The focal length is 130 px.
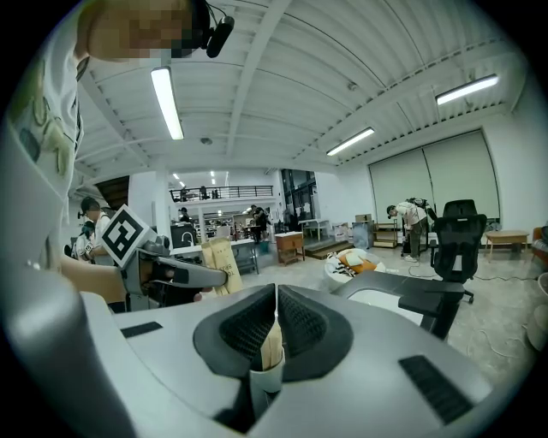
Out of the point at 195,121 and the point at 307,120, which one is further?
the point at 307,120

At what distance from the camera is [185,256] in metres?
2.39

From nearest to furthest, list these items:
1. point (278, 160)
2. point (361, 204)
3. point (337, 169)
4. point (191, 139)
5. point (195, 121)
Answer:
point (195, 121)
point (191, 139)
point (278, 160)
point (361, 204)
point (337, 169)

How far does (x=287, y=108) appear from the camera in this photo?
185.7 centimetres

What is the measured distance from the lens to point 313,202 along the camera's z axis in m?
5.51

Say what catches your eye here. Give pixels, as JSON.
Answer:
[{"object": "cup", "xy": [265, 376]}]

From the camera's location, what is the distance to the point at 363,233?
3.66 m

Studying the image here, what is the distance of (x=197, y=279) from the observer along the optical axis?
6.18 inches

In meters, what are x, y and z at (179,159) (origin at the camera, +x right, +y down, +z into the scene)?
(-2.402, -1.545, 2.577)

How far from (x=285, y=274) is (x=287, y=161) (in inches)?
127.34

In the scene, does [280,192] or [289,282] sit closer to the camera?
[289,282]

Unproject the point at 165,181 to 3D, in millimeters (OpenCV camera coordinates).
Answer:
(-2589, -940, 2409)

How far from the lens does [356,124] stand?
2.14 metres

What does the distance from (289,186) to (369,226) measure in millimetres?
3508

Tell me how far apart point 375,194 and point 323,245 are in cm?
258.3

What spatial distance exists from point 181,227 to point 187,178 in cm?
347.5

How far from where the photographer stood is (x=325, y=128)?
2.48 meters

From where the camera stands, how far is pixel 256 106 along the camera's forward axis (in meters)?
1.75
